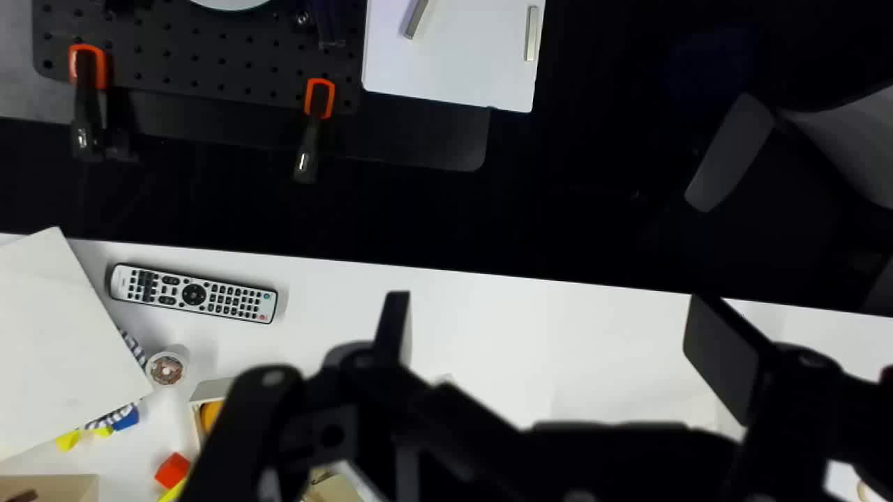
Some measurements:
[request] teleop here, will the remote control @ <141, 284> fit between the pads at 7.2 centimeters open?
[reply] Yes.
